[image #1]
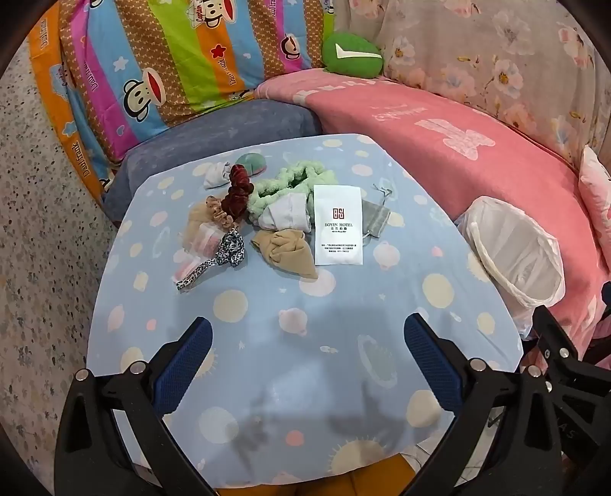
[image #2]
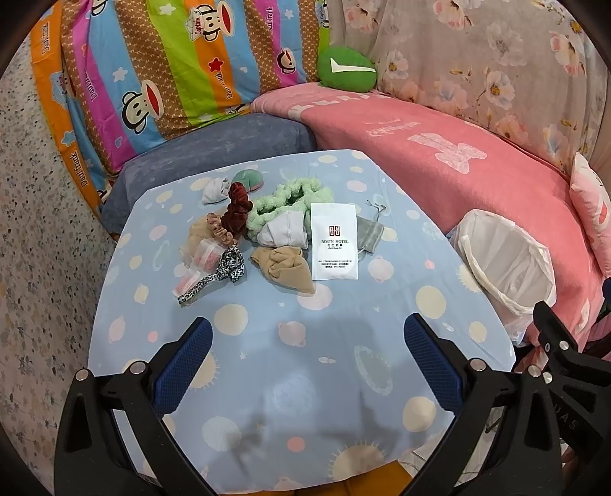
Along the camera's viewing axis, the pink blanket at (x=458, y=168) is 0.49m out.
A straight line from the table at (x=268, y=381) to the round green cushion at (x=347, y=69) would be 1.43m long.
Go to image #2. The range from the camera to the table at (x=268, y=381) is 0.24m.
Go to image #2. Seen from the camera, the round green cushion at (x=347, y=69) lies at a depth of 1.03m.
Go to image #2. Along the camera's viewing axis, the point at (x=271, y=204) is 0.38m out.
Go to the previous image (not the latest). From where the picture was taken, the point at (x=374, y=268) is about 0.32m away.
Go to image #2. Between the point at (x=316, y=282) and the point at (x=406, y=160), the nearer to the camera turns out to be the point at (x=316, y=282).
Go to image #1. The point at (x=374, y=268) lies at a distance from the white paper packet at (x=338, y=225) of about 0.08m.
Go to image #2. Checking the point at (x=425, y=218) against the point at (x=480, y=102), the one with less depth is the point at (x=425, y=218).
